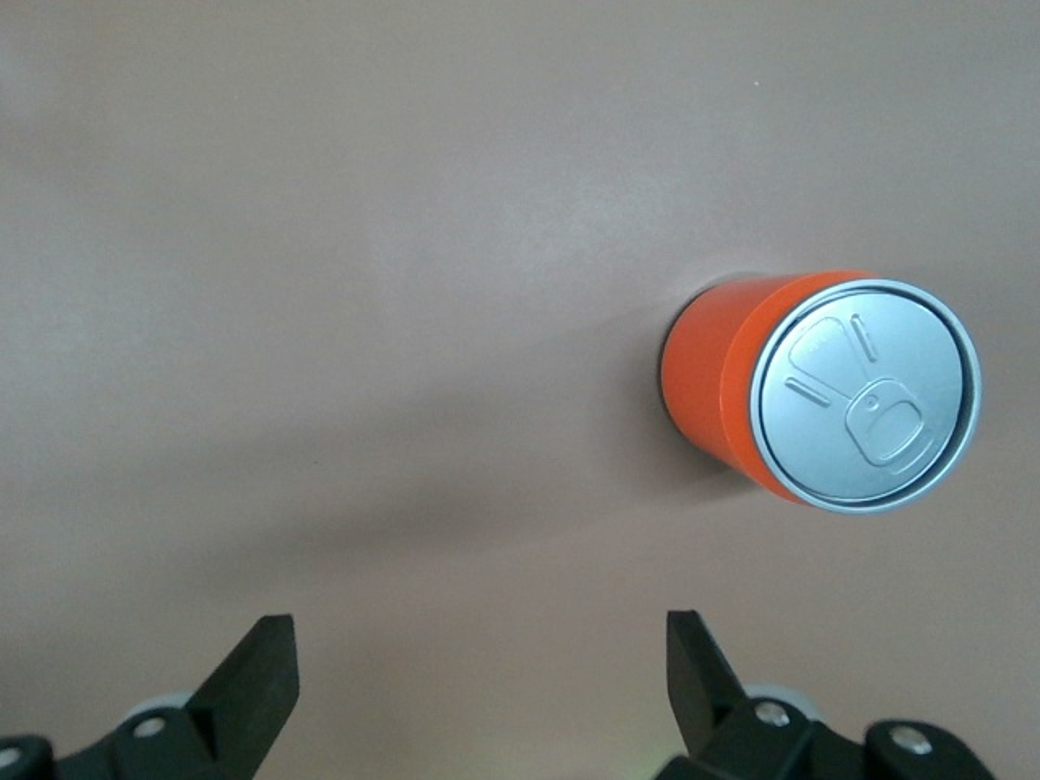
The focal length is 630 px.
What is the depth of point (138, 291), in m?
0.594
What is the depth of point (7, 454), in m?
0.606
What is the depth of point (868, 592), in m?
0.676
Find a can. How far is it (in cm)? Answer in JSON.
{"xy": [832, 382], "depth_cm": 43.5}
